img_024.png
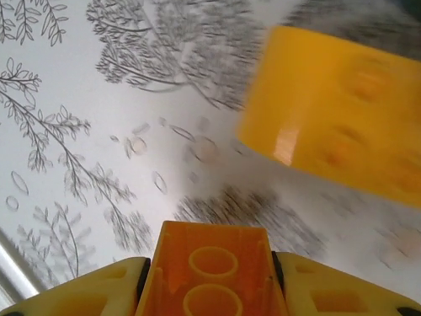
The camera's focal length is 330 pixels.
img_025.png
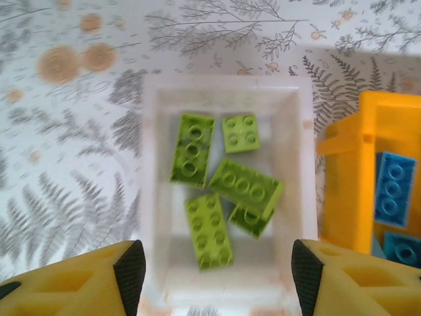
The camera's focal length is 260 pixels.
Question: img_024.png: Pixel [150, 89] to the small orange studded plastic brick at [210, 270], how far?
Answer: roughly 6.7 centimeters

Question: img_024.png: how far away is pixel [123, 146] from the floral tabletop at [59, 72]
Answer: roughly 3.7 centimeters

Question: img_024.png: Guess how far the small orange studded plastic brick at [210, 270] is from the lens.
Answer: roughly 9.1 centimeters

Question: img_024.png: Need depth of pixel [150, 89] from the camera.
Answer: roughly 12.0 centimeters

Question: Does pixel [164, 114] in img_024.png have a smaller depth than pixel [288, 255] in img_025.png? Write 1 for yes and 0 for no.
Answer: 1

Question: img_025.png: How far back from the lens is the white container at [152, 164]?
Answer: roughly 17.5 centimeters

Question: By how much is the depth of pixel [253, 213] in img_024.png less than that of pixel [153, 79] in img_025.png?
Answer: 5.2 centimeters

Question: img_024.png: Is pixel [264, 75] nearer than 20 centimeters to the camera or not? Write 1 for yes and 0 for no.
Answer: 1

